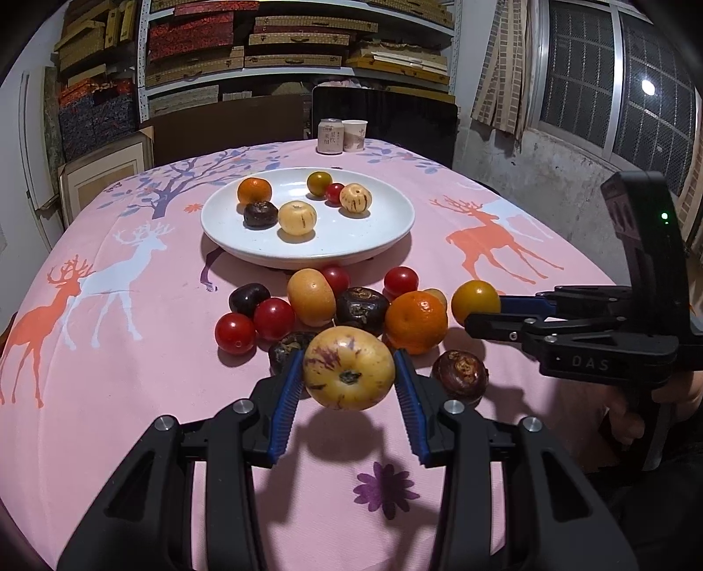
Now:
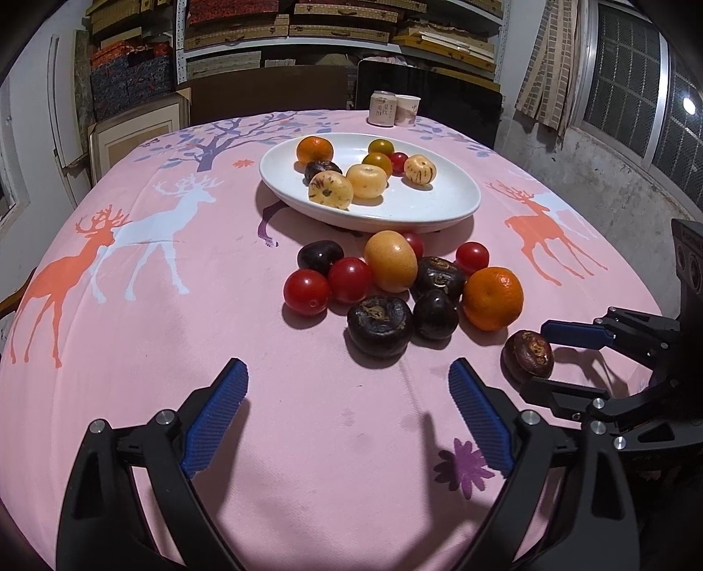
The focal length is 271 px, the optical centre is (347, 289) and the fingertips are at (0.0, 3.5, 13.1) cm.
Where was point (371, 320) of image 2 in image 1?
[287, 356]
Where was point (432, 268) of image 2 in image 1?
[352, 300]
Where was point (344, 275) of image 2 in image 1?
[266, 315]
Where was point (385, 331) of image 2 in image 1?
[298, 366]
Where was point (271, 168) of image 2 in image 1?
[211, 214]
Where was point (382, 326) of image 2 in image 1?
[295, 362]
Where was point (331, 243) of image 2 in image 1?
[256, 286]
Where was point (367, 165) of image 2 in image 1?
[296, 203]
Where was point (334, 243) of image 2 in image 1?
[260, 285]
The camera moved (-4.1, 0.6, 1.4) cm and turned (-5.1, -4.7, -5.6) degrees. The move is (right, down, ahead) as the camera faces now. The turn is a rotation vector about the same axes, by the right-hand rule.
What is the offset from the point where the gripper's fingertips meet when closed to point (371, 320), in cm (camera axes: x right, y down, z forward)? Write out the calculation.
In image 1: (287, 356)
Lens distortion: small
With the camera's turn undone = (287, 356) rotated by (5.1, 4.7, 5.6) degrees = (306, 325)
Shift in x = 306 − 371 = -65 px
Pixels from centre = 306 − 347 = -41 px
Depth = (focal length × move right − pixels from centre × move ahead) ÷ shift = (271 × (-4.1) − (-41) × 1.4) ÷ (-65) = (-1111.1 − (-57.4)) ÷ (-65) = -1053.7 ÷ (-65) = 16.2 cm
Right of the camera = (x − centre x) × depth ÷ focal length = (371 − 347) × 16.2 ÷ 271 = 1.4 cm
Down from the camera = (y − centre y) × depth ÷ focal length = (320 − 289) × 16.2 ÷ 271 = 1.9 cm
Offset = (right, down, depth) − fingertips = (1.4, 1.9, 16.2) − (0.0, 3.5, 13.1) = (1.4, -1.6, 3.1) cm
Between the fingers? no
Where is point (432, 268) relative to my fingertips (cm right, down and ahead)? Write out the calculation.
In image 1: (352, 300)
Lens distortion: small
With the camera's turn undone = (352, 300) rotated by (5.1, 4.7, 5.6) degrees = (374, 277)
Shift in x = 374 − 432 = -58 px
Pixels from centre = 374 − 347 = 27 px
Depth = (focal length × move right − pixels from centre × move ahead) ÷ shift = (271 × (-4.1) − 27 × 1.4) ÷ (-58) = (-1111.1 − 37.8) ÷ (-58) = -1148.9 ÷ (-58) = 19.8 cm
Right of the camera ≈ 6.5 cm
Down from the camera ≈ -1.6 cm
Offset = (right, down, depth) − fingertips = (6.5, -1.6, 19.8) − (0.0, 3.5, 13.1) = (6.5, -5.1, 6.7) cm
Between the fingers? no
